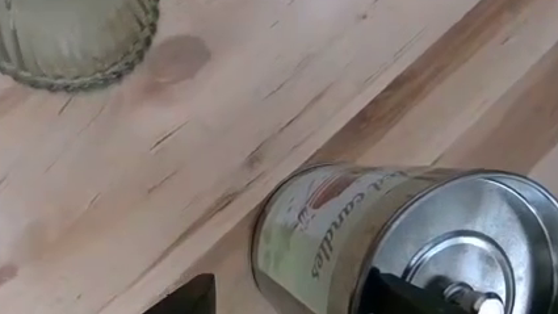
- gripper-frame in-plane gripper move to the printed label at (324, 201) (mm; positive means right and down): (10, -15)
- forward distance from the gripper tips along the gripper's pointing direction to the printed label at (324, 201) (mm): 28
